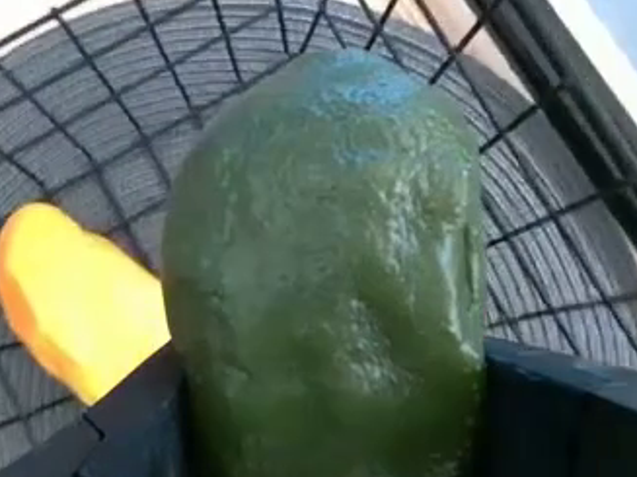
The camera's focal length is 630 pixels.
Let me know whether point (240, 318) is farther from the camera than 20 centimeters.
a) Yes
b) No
b
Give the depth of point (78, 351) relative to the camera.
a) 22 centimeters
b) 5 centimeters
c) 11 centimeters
a
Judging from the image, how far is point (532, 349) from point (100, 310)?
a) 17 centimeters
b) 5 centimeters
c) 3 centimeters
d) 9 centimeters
a
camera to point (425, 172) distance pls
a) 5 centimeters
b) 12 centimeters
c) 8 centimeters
c
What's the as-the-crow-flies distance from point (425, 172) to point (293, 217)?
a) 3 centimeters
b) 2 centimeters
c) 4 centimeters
b
